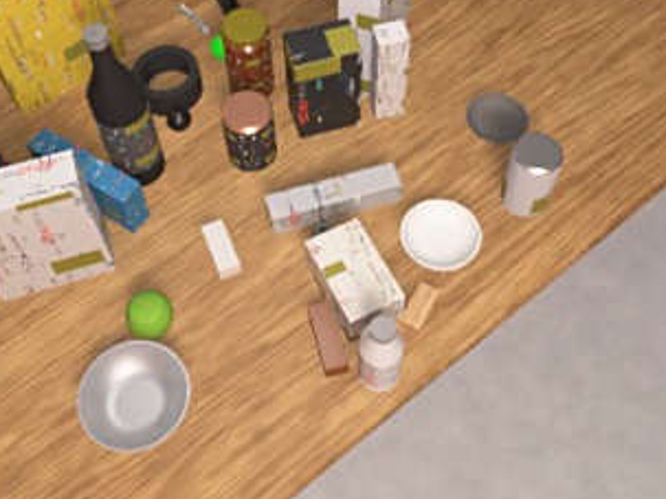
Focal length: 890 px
> From this vantage point, how far off is the jar at pixel <247, 51>?
a) 2.69 meters
b) 1.25 meters
b)
> how far the bowl at pixel <497, 117> from the jar at pixel <247, 51>
a) 0.18 meters
b) 0.39 meters
c) 0.26 meters
b)
> How far off is the bowl at pixel <497, 117> from whoever took this picture?
a) 1.34 meters
b) 2.80 meters
a)
